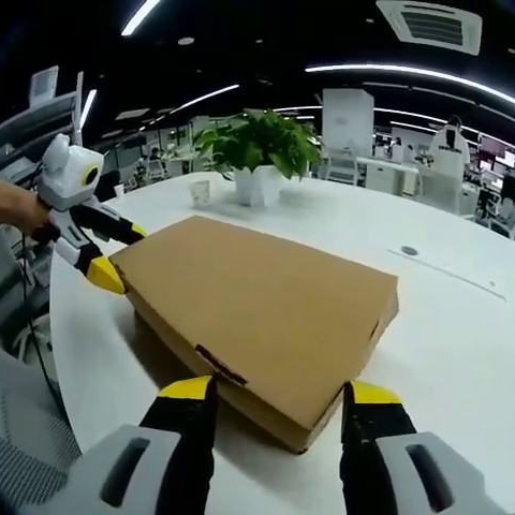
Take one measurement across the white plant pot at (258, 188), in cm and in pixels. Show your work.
True size ≈ 15.0 cm
Edge pixels: (236, 191), (284, 181)
Size in pixels = √((284 − 236)² + (191 − 181)²) = 49 px
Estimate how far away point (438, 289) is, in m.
0.312
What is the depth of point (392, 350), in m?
0.224
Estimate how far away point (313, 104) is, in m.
4.693
